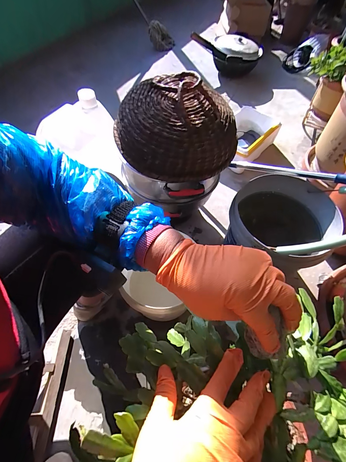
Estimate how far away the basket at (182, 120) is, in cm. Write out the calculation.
Endpoints: (113, 128), (236, 128)
True size ≈ 29.4 cm
Size in pixels = 236 - 113 = 123 px
Focal length ≈ 220 px
Depth = focal length * true size / size in pixels = 220 * 29.4 / 123 = 52.6 cm
